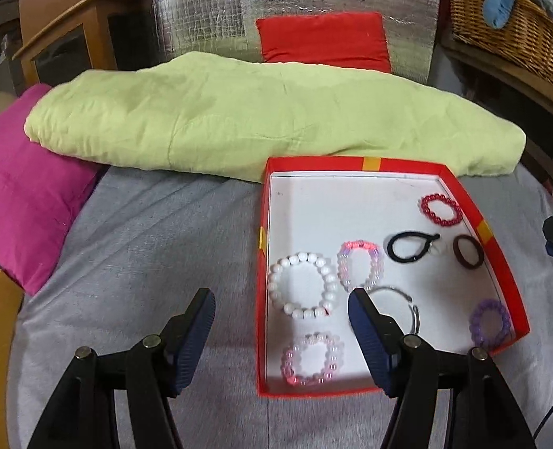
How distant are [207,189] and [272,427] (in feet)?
0.934

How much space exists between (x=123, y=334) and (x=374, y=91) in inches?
18.46

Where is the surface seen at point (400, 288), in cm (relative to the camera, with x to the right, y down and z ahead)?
(11.8, 6.1, 21.1)

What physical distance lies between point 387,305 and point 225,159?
0.790ft

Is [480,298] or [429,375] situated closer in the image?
[429,375]

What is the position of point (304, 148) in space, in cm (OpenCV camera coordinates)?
(3.5, -9.6, 30.2)

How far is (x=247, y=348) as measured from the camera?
0.191 metres

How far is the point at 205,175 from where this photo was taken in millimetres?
341

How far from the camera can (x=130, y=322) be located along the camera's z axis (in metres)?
0.202

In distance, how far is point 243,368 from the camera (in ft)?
0.587

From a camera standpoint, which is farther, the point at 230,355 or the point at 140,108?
the point at 140,108

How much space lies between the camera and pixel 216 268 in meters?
0.245

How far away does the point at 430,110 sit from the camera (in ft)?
1.092

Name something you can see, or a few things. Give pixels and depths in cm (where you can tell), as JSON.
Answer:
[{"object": "wicker basket", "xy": [514, 32]}, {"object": "folded light green blanket", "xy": [263, 117], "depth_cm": 28.4}, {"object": "white bead bracelet", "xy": [302, 286]}, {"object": "red box", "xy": [498, 267]}, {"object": "maroon tie", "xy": [469, 256]}, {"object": "red cushion", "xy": [323, 40], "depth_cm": 59.5}]

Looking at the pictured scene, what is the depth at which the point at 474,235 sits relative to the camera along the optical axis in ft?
0.786

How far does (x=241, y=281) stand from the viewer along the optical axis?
23.5cm

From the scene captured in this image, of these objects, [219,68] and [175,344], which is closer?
[175,344]

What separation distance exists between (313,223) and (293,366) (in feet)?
0.499
